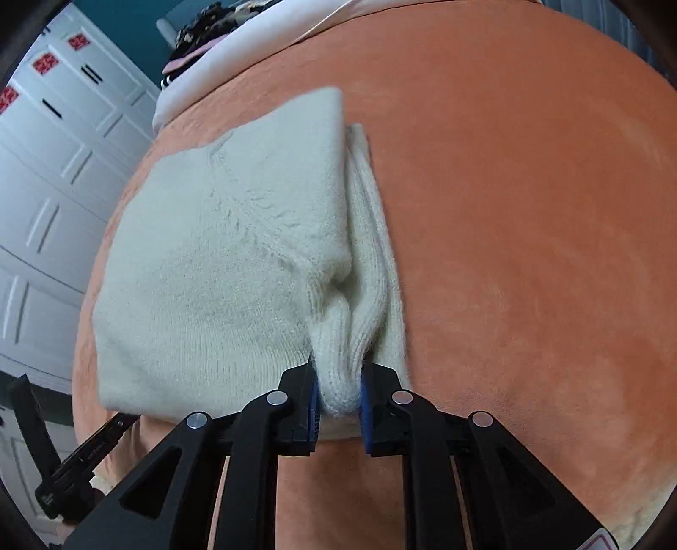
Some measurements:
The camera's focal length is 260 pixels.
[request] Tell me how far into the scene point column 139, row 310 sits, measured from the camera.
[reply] Estimated at 137 mm.
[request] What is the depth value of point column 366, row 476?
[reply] Maybe 113 mm.
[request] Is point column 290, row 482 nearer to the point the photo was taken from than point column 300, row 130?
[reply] yes
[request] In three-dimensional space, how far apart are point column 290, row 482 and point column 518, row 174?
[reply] That's roughly 254 mm.
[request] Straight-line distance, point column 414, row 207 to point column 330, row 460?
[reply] Roughly 164 mm in a straight line.
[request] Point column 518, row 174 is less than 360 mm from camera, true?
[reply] yes
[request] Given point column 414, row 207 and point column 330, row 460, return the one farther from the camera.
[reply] My answer is point column 414, row 207.
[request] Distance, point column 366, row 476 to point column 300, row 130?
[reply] About 220 mm, straight-line.
